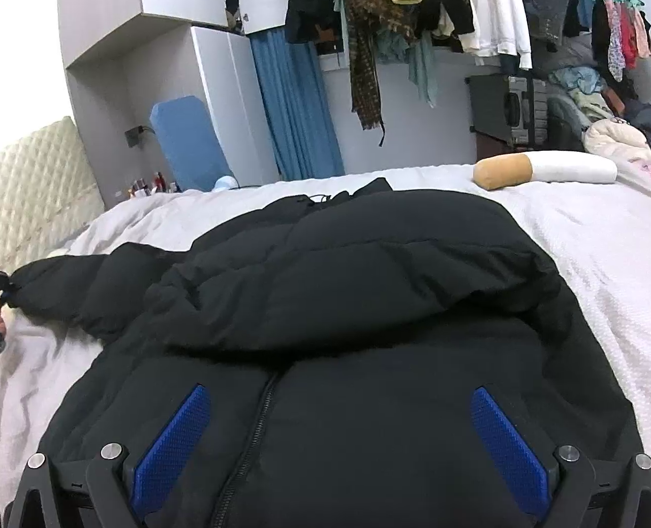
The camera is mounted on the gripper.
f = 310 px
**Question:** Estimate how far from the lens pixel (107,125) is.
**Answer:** Around 99.8 centimetres.

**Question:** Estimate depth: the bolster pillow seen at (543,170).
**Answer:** Roughly 51.6 centimetres from the viewpoint.

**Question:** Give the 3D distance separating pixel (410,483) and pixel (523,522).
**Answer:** About 7.1 centimetres, straight-line.

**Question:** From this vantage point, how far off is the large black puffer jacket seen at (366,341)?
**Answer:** Roughly 23.3 centimetres from the viewpoint.

